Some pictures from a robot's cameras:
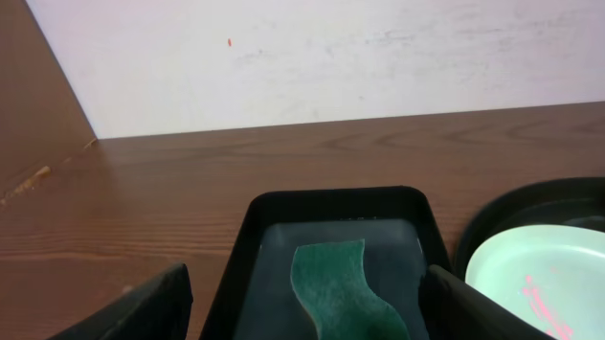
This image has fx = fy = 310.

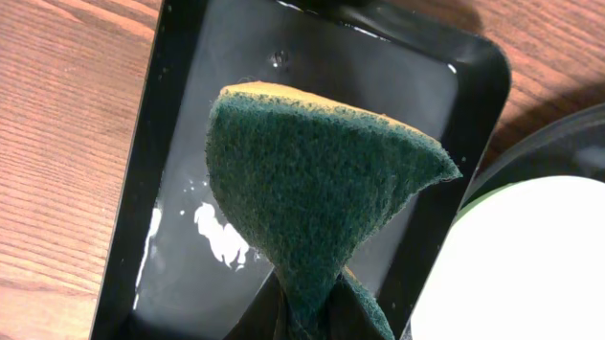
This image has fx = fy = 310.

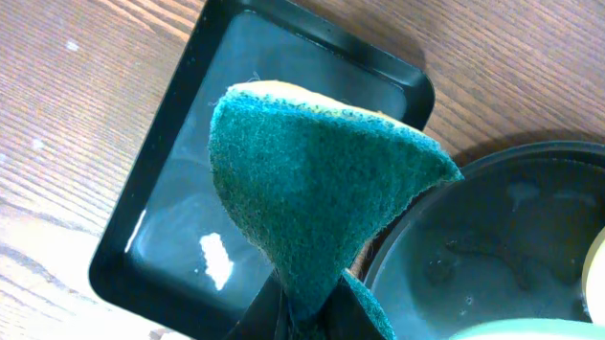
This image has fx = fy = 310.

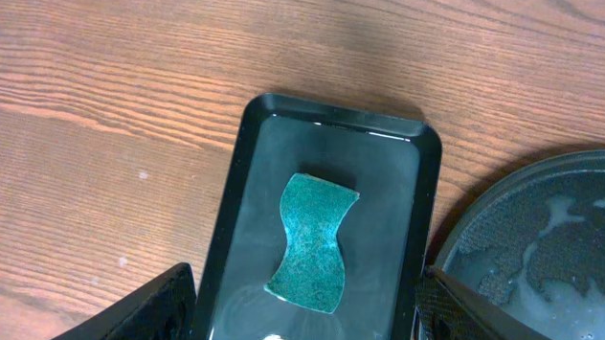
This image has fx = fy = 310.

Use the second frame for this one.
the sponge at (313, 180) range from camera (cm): 7.1
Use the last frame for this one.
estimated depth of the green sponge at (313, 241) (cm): 28.3
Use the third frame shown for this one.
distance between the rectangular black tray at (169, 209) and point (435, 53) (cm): 27.6
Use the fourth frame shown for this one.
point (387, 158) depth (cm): 32.2
